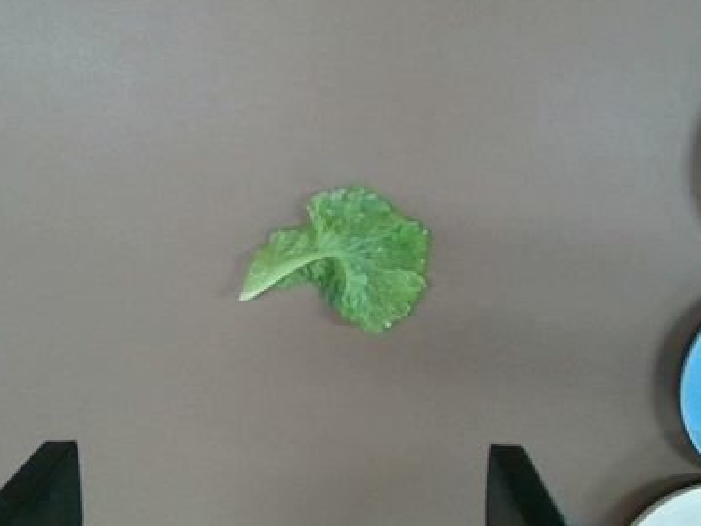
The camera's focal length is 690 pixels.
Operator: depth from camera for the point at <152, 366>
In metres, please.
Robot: ~0.629m
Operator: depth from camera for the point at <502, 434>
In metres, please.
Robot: ~0.674m
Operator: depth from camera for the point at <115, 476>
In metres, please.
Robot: ~0.646m
